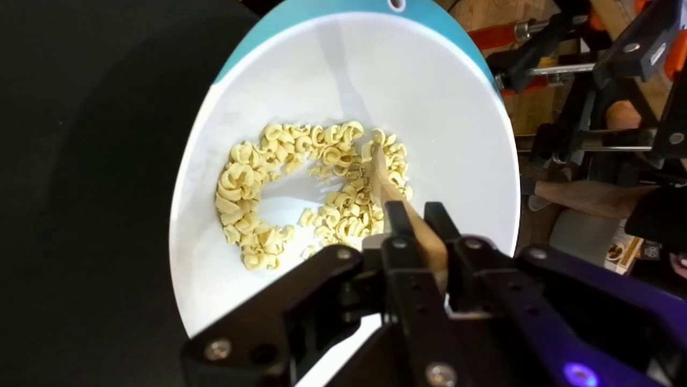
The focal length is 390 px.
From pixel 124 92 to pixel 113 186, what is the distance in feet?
0.262

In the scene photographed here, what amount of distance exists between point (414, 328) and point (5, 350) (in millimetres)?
382

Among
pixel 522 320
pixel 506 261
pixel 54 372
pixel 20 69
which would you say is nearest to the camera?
pixel 522 320

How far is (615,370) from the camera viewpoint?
7.3 cm

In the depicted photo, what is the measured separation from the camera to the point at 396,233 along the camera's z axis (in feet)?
0.456

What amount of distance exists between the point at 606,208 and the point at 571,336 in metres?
1.505

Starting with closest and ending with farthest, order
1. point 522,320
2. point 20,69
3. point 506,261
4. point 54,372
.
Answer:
point 522,320 < point 506,261 < point 20,69 < point 54,372

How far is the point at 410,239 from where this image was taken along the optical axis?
0.132m

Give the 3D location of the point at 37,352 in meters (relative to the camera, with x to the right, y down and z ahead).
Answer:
(-0.255, 0.131, 0.326)

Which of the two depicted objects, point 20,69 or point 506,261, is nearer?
point 506,261

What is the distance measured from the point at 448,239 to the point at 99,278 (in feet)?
1.069

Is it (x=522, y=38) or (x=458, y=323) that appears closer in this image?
(x=458, y=323)

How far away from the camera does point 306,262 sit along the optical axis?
0.388 ft

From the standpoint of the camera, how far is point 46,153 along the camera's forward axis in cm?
31.2

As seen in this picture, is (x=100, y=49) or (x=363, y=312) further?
(x=100, y=49)

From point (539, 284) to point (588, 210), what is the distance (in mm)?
1538

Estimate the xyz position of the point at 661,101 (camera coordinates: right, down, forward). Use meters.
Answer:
(0.270, -0.080, 0.337)

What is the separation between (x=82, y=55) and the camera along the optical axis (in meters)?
0.314

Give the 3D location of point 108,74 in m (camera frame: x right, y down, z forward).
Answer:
(-0.195, -0.098, 0.323)

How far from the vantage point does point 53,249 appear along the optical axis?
0.322 m

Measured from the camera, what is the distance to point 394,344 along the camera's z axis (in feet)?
0.284

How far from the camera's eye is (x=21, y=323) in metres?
0.318

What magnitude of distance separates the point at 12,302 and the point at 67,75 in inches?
7.32
